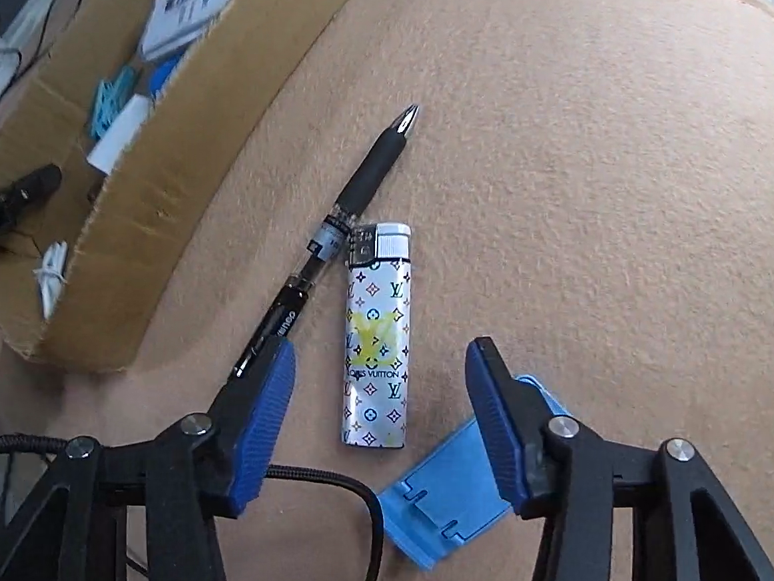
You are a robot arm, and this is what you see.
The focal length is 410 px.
The actual length of the lighter is close to 3.2 inches.
The real-world width of the lighter is close to 0.9 inches.
The distance separating the lighter at [378, 259] and the cardboard box at [126, 244] is roughly 3.9 inches.
